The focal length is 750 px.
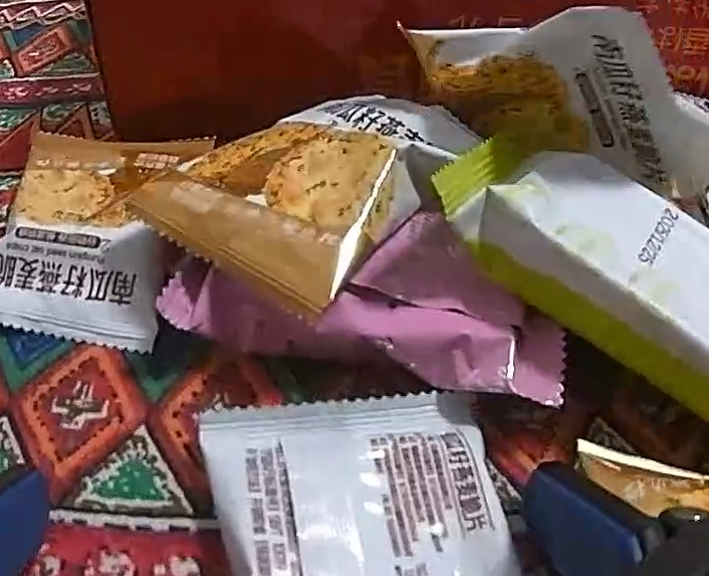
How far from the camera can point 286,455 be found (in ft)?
0.496

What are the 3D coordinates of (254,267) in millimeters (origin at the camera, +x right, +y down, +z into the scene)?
(-22, -5, 168)

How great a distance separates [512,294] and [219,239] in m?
0.069

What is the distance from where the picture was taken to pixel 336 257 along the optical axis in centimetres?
16.7

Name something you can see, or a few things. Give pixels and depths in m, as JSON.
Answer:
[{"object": "open orange cardboard box", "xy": [255, 40], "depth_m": 0.230}, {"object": "white packet", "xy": [361, 552], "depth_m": 0.135}]

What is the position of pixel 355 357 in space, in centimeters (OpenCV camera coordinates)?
(0.0, 1.6, 17.6)

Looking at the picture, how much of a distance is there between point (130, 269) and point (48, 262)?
0.024 meters

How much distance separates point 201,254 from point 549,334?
0.272 ft

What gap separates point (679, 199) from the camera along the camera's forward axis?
0.620 ft

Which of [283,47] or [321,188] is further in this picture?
[283,47]

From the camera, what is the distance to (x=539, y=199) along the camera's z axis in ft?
0.547

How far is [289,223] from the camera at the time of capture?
0.172 meters

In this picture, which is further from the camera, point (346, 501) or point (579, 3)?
point (579, 3)

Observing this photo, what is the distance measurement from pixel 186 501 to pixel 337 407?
0.127ft

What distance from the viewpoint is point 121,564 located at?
14.3 cm

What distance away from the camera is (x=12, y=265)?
19.2 centimetres

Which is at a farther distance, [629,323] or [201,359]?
[201,359]

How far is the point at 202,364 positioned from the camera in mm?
184
